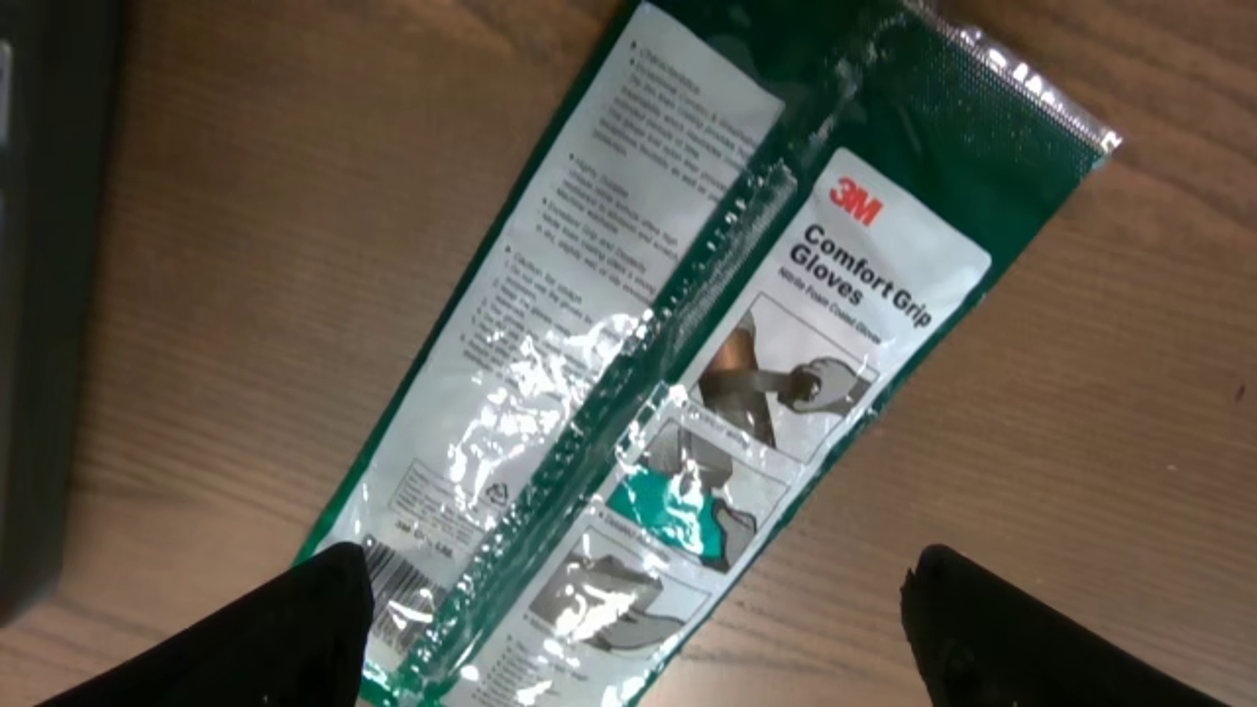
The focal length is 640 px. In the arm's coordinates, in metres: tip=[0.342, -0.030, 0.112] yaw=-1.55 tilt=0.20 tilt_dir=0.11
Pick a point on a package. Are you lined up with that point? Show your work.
Package: at (800, 173)
Going straight down, the gripper lands at: (637, 379)
Error right in the image ≈ 0.046 m
Error up in the image ≈ 0.061 m
Image right, in the arm's axes = (cos(yaw), sin(yaw)) = (cos(-1.55), sin(-1.55)) = (0.021, -1.000)
Image up, in the arm's axes = (-sin(yaw), cos(yaw)) = (1.000, 0.021)
Move = error right × image right + error up × image up = 0.046 × (0.021, -1.000) + 0.061 × (1.000, 0.021) = (0.062, -0.045) m
New position = tip + move = (0.342, -0.030) + (0.062, -0.045) = (0.404, -0.075) m
Distance to move = √(0.062² + (-0.045)²) = 0.077 m
Lined up (within 0.02 m)? 0.077 ≥ 0.02, so no
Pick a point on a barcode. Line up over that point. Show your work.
Barcode: at (407, 596)
Going straight down, the gripper lands at: (637, 379)
Error right in the image ≈ -0.080 m
Error up in the image ≈ -0.082 m
Image right, in the arm's axes = (cos(yaw), sin(yaw)) = (cos(-1.55), sin(-1.55)) = (0.021, -1.000)
Image up, in the arm's axes = (-sin(yaw), cos(yaw)) = (1.000, 0.021)
Move = error right × image right + error up × image up = -0.080 × (0.021, -1.000) + (-0.082) × (1.000, 0.021) = (-0.084, 0.078) m
New position = tip + move = (0.342, -0.030) + (-0.084, 0.078) = (0.258, 0.048) m
Distance to move = √((-0.084)² + 0.078²) = 0.115 m
Lined up to begin with (within 0.02 m)? 0.115 ≥ 0.02, so no
